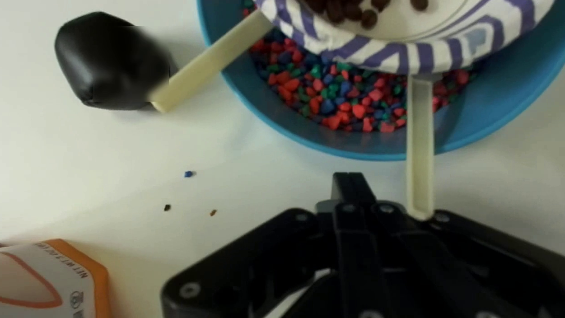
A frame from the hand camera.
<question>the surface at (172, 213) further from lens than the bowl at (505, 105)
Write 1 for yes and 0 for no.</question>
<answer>1</answer>
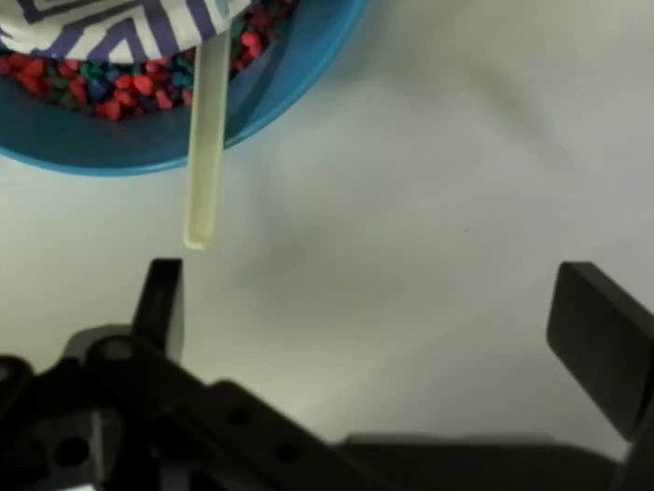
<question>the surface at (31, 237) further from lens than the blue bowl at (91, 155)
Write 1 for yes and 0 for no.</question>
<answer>1</answer>
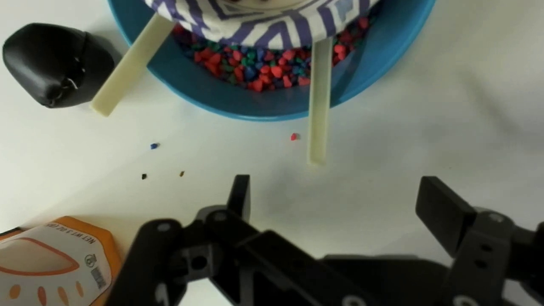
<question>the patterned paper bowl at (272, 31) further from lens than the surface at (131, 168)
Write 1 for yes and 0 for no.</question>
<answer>0</answer>
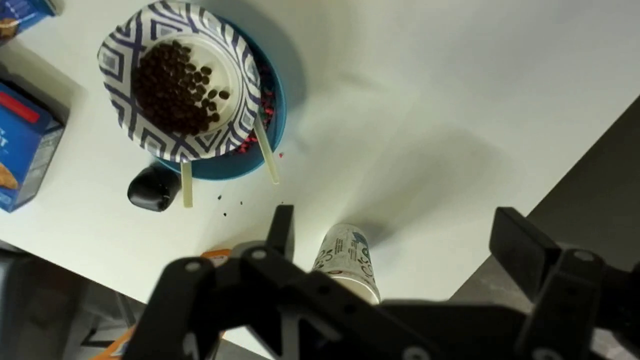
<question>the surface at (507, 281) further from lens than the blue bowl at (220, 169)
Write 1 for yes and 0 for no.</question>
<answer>1</answer>
